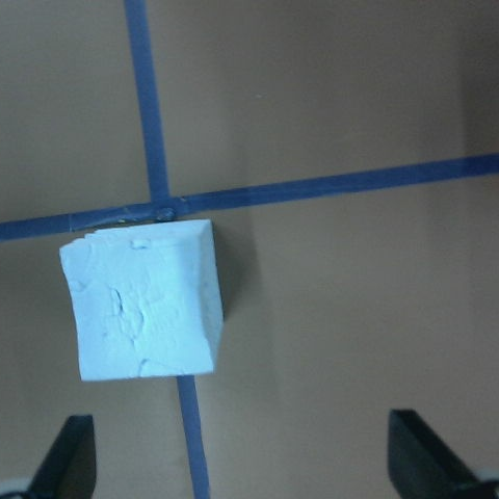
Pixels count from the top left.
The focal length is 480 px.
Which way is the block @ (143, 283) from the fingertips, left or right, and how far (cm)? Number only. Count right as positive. -4
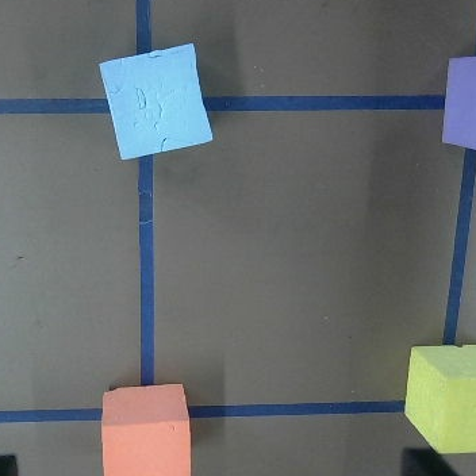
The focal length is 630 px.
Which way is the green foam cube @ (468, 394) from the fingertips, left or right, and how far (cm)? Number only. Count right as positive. 20
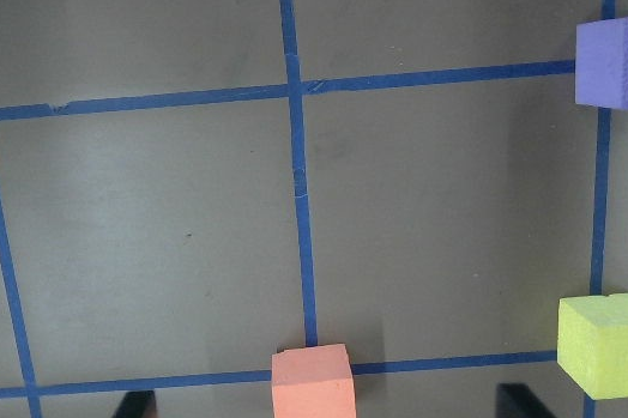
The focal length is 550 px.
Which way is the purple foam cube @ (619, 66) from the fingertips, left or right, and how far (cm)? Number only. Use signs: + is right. 21
